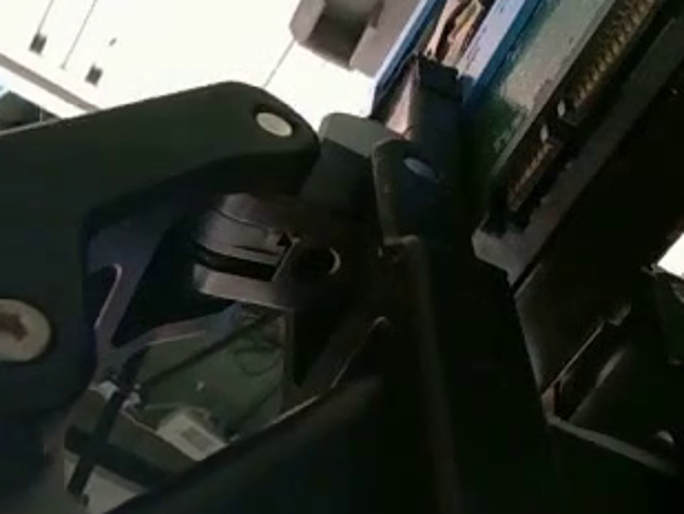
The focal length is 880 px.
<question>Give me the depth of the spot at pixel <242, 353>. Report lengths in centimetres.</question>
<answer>~188.3 cm.</answer>
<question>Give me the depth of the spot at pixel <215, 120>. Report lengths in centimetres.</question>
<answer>~10.7 cm.</answer>
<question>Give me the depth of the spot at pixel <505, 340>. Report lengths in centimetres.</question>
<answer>~8.9 cm.</answer>
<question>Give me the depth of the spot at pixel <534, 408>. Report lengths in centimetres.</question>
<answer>~8.2 cm.</answer>
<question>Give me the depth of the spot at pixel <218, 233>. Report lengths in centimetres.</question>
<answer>~10.8 cm.</answer>
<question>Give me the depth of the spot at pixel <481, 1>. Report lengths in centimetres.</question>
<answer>~17.7 cm.</answer>
